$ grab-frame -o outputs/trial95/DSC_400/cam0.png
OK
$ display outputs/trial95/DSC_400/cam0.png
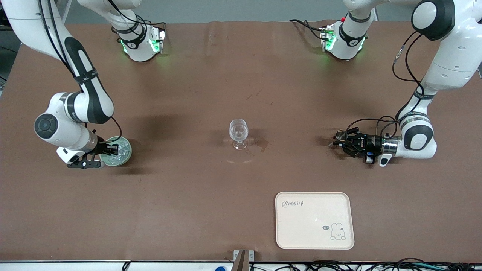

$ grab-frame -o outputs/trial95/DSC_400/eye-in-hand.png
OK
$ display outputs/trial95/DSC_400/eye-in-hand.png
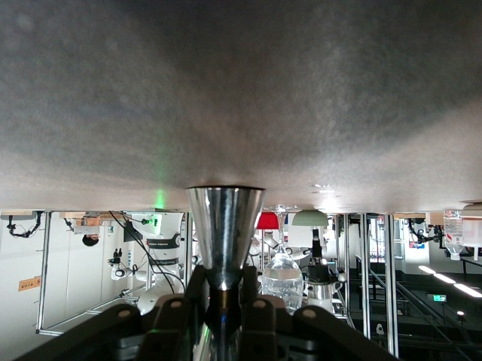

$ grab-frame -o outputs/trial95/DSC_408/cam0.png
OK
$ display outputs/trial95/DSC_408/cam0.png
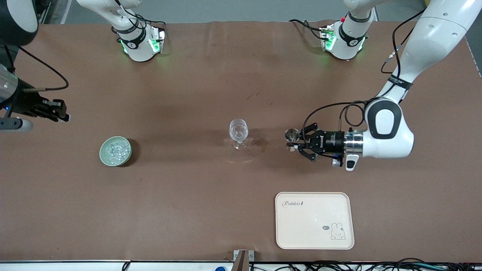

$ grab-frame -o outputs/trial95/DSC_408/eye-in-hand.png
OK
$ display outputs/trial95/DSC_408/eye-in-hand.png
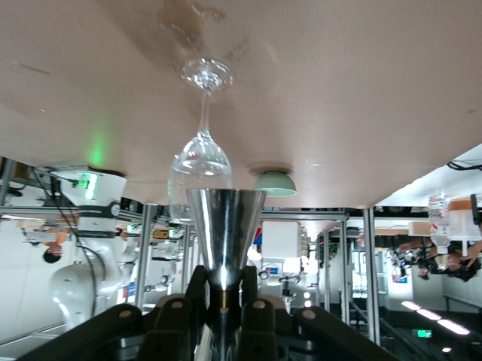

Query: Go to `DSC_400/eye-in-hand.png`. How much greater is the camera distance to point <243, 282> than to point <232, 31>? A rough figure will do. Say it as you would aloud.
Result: one hundred eleven millimetres
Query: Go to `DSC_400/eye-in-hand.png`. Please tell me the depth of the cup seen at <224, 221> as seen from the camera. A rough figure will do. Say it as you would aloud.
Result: one hundred thirty-four millimetres
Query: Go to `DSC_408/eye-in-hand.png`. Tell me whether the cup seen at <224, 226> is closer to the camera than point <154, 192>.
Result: yes
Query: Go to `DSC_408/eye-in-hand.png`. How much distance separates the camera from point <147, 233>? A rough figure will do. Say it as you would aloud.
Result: one thousand six hundred one millimetres
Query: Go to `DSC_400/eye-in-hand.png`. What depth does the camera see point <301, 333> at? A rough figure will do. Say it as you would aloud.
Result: one hundred six millimetres
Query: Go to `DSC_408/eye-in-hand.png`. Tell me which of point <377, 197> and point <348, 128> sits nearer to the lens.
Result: point <348, 128>
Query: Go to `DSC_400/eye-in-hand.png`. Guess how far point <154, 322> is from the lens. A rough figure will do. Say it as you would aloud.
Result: one hundred five millimetres
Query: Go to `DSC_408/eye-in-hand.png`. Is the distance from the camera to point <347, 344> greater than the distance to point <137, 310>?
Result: no
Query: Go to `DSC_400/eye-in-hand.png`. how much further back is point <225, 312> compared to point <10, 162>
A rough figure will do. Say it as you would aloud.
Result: fifty-one millimetres
